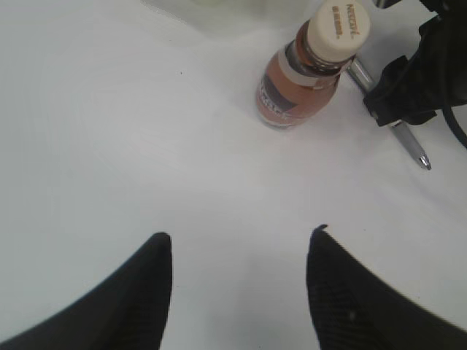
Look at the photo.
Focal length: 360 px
**Tell me whether the bottle at pixel (300, 78) sits left of the fingers. Reply YES or NO.**
NO

**distance camera the bottle at pixel (300, 78)
A rough figure will do.**
about 241 millimeters

**Looking at this wrist-camera photo, should the end effector go up or down to be pointed right at the bottle at pixel (300, 78)?**
up

